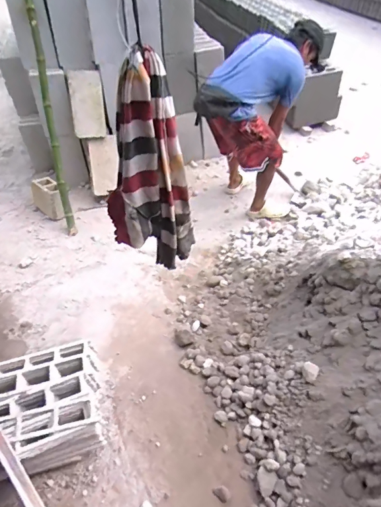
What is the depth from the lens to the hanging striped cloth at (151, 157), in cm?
71.8
